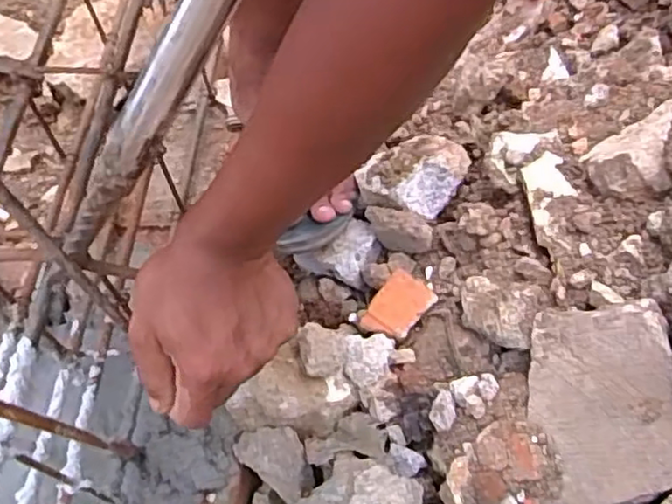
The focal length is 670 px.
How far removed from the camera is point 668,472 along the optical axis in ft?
1.240

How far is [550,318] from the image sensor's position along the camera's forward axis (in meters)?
0.466

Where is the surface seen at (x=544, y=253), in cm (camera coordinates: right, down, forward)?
(15.9, 0.2, 50.0)

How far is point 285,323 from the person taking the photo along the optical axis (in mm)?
453

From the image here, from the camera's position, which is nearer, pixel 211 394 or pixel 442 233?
pixel 211 394

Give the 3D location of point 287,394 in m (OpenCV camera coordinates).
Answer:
(-0.038, 0.116, 0.542)

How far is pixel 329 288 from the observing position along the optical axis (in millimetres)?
620

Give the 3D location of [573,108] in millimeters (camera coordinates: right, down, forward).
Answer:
(208, -124, 582)

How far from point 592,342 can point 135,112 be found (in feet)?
1.043

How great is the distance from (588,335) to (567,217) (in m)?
0.101

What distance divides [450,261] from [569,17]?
0.274m

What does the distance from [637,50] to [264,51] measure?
328mm

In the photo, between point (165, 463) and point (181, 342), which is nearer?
point (181, 342)

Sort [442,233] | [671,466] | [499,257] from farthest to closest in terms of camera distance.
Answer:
1. [442,233]
2. [499,257]
3. [671,466]

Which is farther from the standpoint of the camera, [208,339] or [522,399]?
[522,399]

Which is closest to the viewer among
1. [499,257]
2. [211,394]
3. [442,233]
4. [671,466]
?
[671,466]

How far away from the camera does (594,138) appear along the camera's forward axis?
547mm

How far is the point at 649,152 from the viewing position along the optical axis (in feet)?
1.563

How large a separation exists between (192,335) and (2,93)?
21.06 inches

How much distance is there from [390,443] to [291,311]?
0.135 meters

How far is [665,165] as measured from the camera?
0.460 m

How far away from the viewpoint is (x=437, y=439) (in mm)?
495

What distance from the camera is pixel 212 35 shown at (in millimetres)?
365
